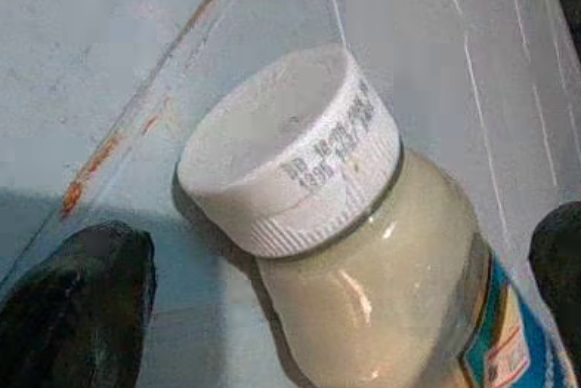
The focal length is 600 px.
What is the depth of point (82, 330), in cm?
7.1
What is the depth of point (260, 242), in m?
0.11
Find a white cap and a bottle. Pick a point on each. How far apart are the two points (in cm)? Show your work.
White cap: pixel (293, 156), depth ≈ 9.8 cm
Bottle: pixel (405, 319), depth ≈ 11.6 cm
Gap in the image plane ≈ 3.7 cm
Depth gap = 11.6 - 9.8 = 1.8 cm
Distance = √(gap in the image plane² + depth gap²) = √(3.7² + 1.8²) = 4.1 cm
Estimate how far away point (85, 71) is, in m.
0.11
